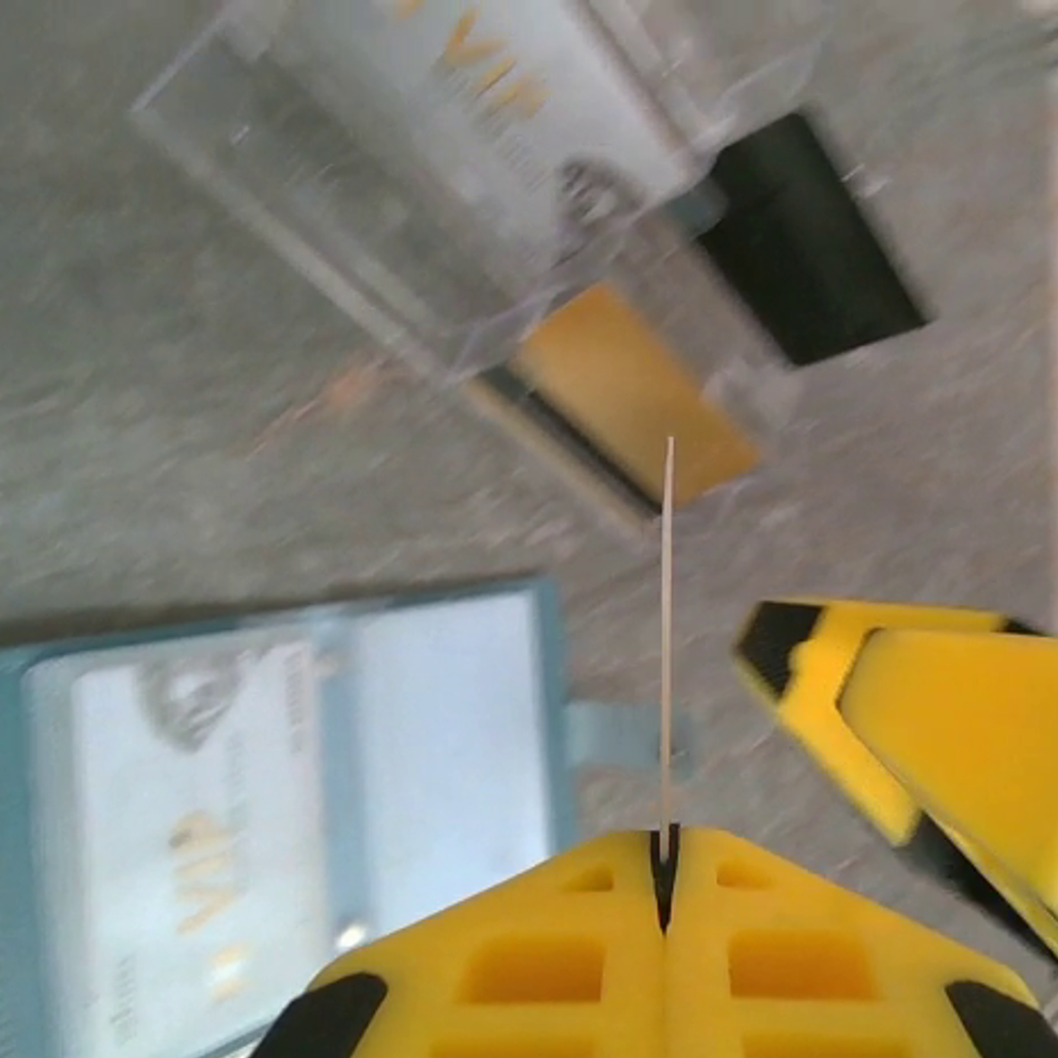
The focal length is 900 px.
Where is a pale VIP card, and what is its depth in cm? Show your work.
Location: (199, 808)
Endpoints: (183, 654), (206, 1049)
Size in the image = sqrt((206 - 183)**2 + (1049 - 654)**2) = 396 px
Physical size ~ 9.2 cm
Distance = focal length * physical size / size in the image = 900 * 9.2 / 396 = 20.9 cm
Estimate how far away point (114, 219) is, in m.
0.199
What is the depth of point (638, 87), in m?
0.222
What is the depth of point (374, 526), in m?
0.247
